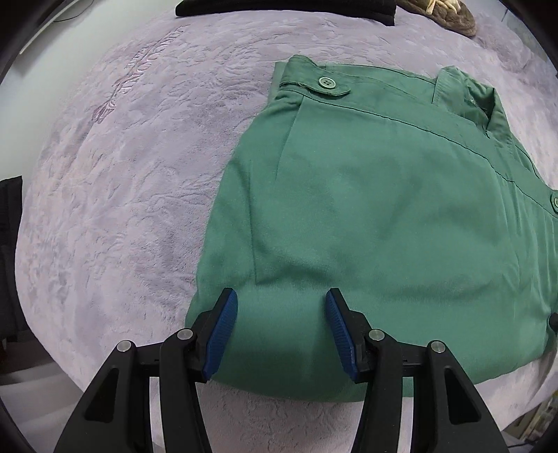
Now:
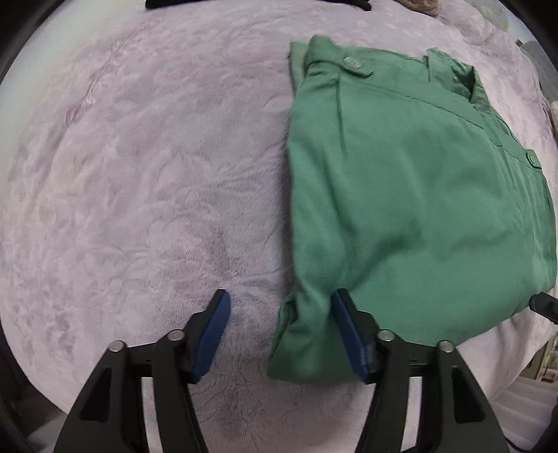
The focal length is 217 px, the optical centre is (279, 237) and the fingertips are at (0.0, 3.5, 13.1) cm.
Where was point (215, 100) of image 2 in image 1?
[197, 120]
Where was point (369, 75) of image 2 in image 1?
[343, 95]
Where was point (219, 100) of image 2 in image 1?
[200, 120]
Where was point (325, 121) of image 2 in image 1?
[265, 146]
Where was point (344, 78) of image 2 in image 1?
[308, 100]
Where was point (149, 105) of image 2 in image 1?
[151, 118]
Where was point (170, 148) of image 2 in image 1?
[154, 161]
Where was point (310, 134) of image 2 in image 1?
[243, 159]
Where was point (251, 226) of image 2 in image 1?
[194, 233]
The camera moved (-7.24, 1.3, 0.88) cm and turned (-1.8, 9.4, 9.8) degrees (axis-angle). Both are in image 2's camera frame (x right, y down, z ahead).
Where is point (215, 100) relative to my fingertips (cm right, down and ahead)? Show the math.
Same point in image 1: (197, 120)
Lens distortion: too large to triangulate
Depth by eye ~ 14.9 cm
Right of the camera ~ -5.4 cm
Down from the camera ~ -11.5 cm
Offset = (right, down, depth) - fingertips = (-5.4, -11.5, 14.9) - (0.0, 3.5, 13.1) = (-5.4, -15.0, 1.8) cm
Between the fingers? no
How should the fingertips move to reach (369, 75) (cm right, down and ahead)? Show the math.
Same point in image 1: (343, 95)
Lens distortion: too large to triangulate
Depth by eye ~ 15.9 cm
Right of the camera ~ 9.1 cm
Down from the camera ~ -16.4 cm
Offset = (right, down, depth) - fingertips = (9.1, -16.4, 15.9) - (0.0, 3.5, 13.1) = (9.1, -19.9, 2.8) cm
Between the fingers? no
